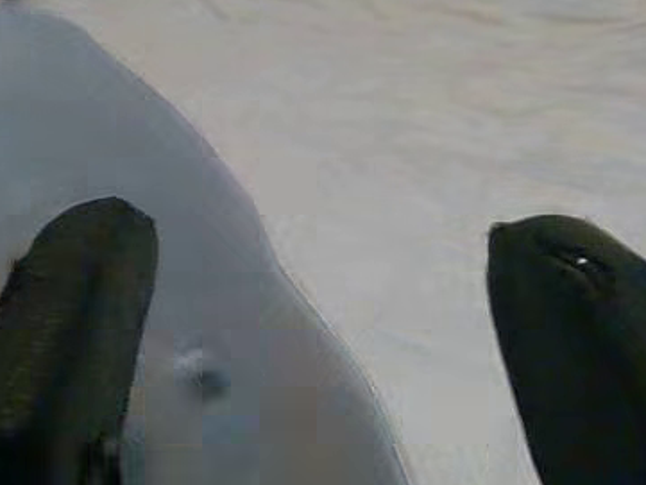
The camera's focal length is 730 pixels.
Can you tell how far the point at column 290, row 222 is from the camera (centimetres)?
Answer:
50.7 centimeters.
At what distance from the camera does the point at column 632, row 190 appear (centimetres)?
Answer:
54.9 centimeters.
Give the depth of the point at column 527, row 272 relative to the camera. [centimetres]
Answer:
8.9 centimeters.
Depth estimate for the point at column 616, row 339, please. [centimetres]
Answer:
7.3 centimeters.
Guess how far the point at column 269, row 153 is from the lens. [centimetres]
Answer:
58.9 centimeters.
